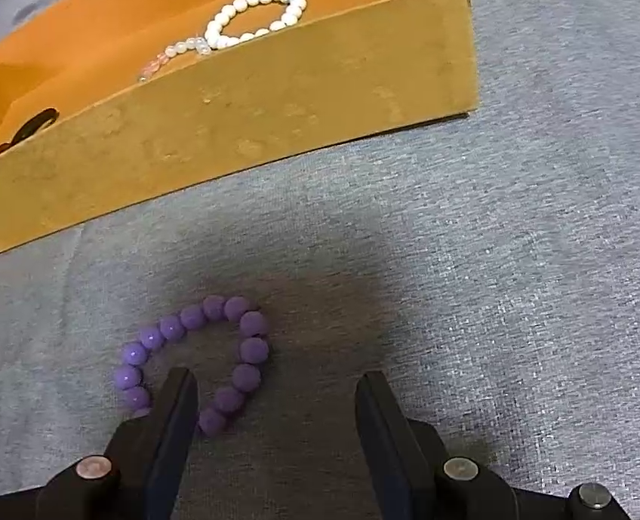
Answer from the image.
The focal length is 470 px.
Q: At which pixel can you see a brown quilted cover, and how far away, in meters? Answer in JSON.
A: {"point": null, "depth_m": null}
Q: Depth reading at the orange box at pixel (263, 136)? I need it in meters. Roughly is fine. Answer in JSON.
A: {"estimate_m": 0.19}
Q: What's the camera's distance to the spot at pixel (45, 101)? I need it in meters. Roughly is fine. Answer in JSON.
A: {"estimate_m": 0.32}
